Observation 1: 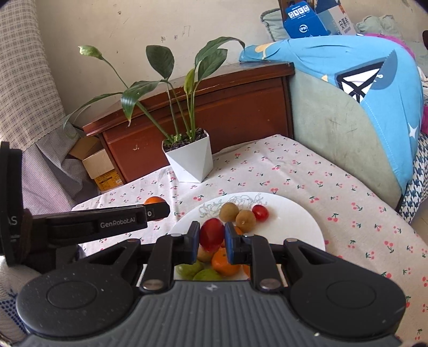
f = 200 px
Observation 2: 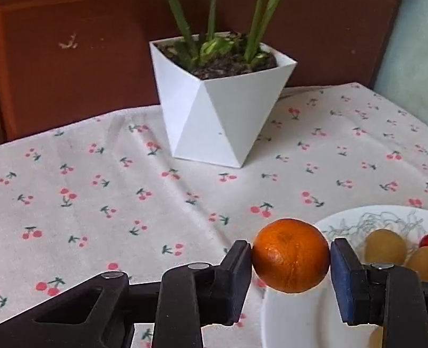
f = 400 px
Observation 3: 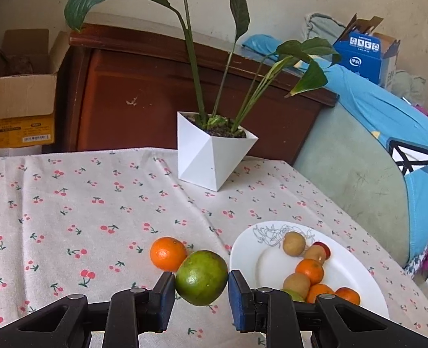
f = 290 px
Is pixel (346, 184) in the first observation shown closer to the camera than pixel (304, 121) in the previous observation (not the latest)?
yes
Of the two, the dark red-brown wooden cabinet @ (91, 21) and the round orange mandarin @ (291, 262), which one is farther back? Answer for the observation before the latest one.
dark red-brown wooden cabinet
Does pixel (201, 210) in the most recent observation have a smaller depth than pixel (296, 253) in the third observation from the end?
no
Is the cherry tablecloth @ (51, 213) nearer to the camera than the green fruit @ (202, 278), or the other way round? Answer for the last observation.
green fruit
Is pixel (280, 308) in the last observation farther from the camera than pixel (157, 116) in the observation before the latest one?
no
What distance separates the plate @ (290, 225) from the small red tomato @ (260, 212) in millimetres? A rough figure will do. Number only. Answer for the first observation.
42
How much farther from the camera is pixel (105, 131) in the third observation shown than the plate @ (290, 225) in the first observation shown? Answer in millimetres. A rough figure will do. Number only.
132
